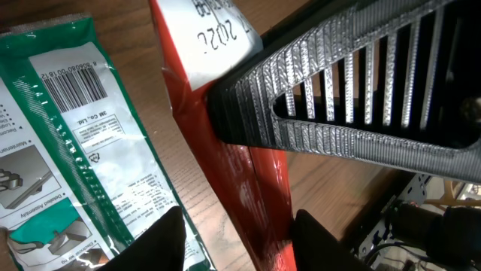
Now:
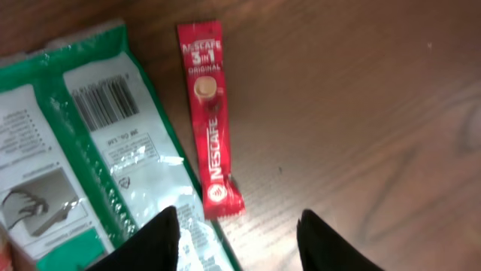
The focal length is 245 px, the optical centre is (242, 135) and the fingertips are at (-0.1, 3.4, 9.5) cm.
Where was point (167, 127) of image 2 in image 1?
[131, 110]
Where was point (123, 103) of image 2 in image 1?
[92, 88]
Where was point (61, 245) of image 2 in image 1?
[36, 215]
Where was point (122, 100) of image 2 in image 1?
[92, 85]
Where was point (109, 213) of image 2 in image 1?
[81, 185]
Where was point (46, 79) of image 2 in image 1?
[12, 61]
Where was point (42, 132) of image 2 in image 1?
[11, 112]
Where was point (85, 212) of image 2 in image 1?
[58, 185]
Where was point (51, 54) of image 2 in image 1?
[14, 38]
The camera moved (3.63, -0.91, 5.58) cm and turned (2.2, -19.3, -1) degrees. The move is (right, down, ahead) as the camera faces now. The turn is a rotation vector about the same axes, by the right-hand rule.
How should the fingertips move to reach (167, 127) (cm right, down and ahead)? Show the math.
Same point in image 1: (131, 110)
Lens distortion: small
With the camera's turn undone = (131, 110) rotated by (-2.2, 19.3, 1) degrees = (221, 120)
Disparity in x = 221 - 167 = 54 px
Pixels from centre = 221 - 242 = -21 px
Depth = (focal length * move right - pixels from centre * move ahead) / disparity = (245 * 3.63 - (-21) * 5.58) / 54 = (889.35 - (-117.18)) / 54 = 1006.53 / 54 = 18.6 cm
Right of the camera = (x - centre x) * depth / focal length = (167 - 242) * 18.6 / 245 = -5.7 cm
Down from the camera = (y - centre y) * depth / focal length = (127 - 135) * 18.6 / 245 = -0.6 cm
Offset = (right, down, depth) - fingertips = (-5.7, -0.6, 18.6) - (-0.1, 3.4, 9.5) = (-5.6, -4.0, 9.1) cm
Between the fingers? no
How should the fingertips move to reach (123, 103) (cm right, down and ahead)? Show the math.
Same point in image 1: (92, 88)
Lens distortion: small
With the camera's turn undone = (92, 88) rotated by (-2.2, 19.3, 1) degrees = (190, 101)
Disparity in x = 190 - 123 = 67 px
Pixels from centre = 190 - 242 = -52 px
Depth = (focal length * move right - pixels from centre * move ahead) / disparity = (245 * 3.63 - (-52) * 5.58) / 67 = (889.35 - (-290.16)) / 67 = 1179.51 / 67 = 17.6 cm
Right of the camera = (x - centre x) * depth / focal length = (123 - 242) * 17.6 / 245 = -8.5 cm
Down from the camera = (y - centre y) * depth / focal length = (103 - 135) * 17.6 / 245 = -2.3 cm
Offset = (right, down, depth) - fingertips = (-8.5, -2.3, 17.6) - (-0.1, 3.4, 9.5) = (-8.4, -5.7, 8.1) cm
Between the fingers? no
